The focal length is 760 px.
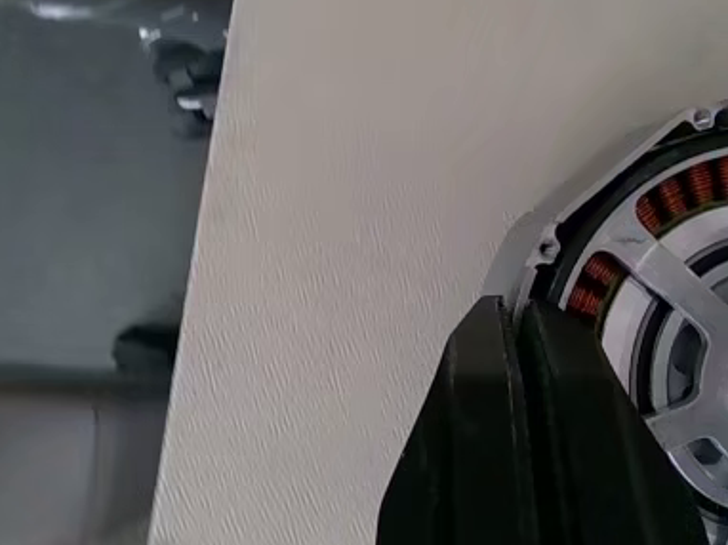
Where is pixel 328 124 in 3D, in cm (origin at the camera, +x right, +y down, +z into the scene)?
(-0.6, -2.8, 14.1)

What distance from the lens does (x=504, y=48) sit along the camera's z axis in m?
0.143

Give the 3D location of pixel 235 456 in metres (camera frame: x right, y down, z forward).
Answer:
(-0.023, 0.033, 0.141)

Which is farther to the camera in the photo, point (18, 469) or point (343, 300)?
point (18, 469)

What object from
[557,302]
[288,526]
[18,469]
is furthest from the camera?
[18,469]

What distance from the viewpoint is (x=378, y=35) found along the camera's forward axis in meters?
0.142

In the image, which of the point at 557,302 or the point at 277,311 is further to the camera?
the point at 277,311

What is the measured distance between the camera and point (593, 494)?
0.065 metres

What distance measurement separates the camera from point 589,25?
14.4cm

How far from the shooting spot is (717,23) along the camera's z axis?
14.6 cm

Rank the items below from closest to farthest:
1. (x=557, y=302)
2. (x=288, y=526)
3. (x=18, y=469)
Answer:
(x=557, y=302) < (x=288, y=526) < (x=18, y=469)

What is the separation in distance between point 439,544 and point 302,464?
0.079 meters

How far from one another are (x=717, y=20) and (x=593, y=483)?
120mm

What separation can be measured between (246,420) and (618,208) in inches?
3.09

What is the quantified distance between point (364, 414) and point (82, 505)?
0.695ft

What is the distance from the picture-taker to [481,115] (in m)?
0.142

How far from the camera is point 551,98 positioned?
14.3cm

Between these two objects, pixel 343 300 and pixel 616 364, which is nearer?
pixel 616 364

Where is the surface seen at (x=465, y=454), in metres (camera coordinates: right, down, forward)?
(0.010, 0.016, 0.069)

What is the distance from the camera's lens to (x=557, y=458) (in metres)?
0.070

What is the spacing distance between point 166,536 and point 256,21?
0.096m

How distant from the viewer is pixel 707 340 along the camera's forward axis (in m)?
0.096

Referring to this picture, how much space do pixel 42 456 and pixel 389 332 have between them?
21.4 centimetres
